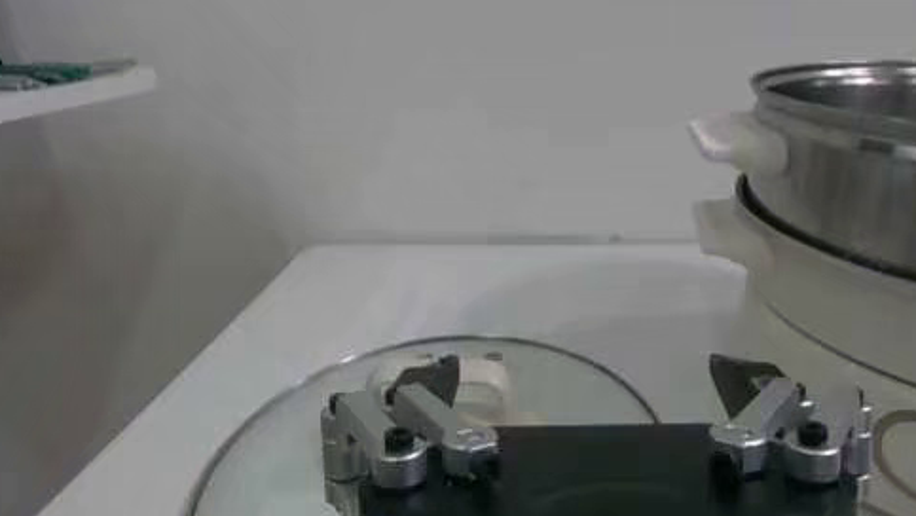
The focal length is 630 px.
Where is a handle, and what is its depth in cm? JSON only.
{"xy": [731, 137], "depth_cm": 35.3}
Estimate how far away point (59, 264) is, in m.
0.75
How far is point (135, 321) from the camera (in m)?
0.78
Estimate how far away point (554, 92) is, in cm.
66.6
